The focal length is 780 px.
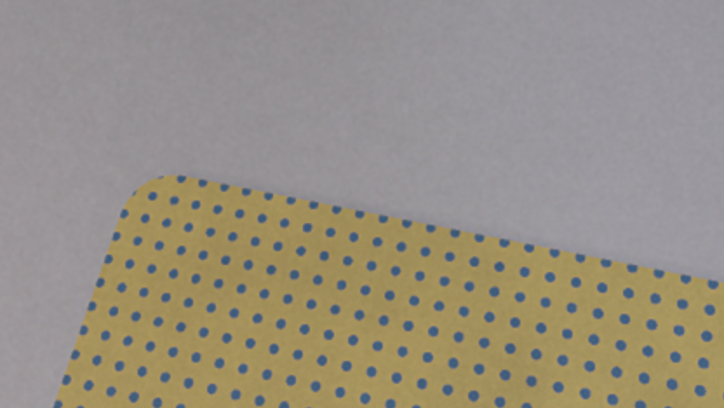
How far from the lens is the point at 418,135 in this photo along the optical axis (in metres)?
0.275

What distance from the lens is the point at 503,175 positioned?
26.6 cm

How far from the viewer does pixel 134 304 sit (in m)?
0.276

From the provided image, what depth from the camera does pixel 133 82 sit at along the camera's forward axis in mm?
301

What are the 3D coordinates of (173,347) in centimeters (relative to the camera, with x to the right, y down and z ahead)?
(-6.3, 4.8, 26.9)

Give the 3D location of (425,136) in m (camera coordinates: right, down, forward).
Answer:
(0.023, -0.024, 0.275)

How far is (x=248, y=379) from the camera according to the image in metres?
0.261

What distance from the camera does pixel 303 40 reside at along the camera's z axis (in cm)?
29.4

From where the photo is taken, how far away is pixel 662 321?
0.797 ft

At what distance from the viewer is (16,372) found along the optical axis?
10.91 inches

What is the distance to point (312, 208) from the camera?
0.274 meters
